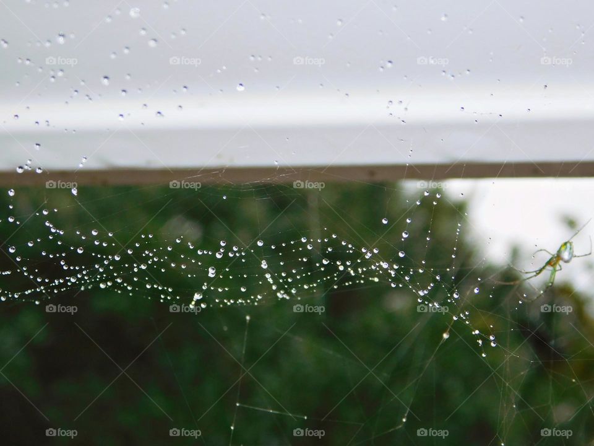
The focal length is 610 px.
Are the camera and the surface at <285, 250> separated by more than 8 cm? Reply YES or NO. YES
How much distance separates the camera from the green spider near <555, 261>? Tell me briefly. The estimated depth of the green spider near <555, 261> from the camera is 11.8 cm.
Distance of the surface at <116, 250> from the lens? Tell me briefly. Relative to the camera, the surface at <116, 250> sits at a depth of 11.8 cm.
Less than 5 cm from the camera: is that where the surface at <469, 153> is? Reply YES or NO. NO
